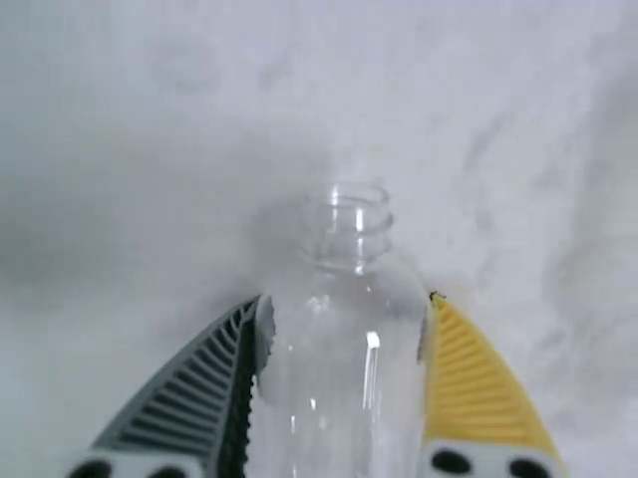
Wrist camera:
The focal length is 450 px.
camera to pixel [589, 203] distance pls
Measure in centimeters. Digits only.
11.0
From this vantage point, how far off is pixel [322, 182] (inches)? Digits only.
4.3
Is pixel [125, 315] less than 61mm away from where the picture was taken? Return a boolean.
false
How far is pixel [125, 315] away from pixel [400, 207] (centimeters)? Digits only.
8.1
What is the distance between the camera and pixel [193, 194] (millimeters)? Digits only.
112
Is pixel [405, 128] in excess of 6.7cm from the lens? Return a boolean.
true
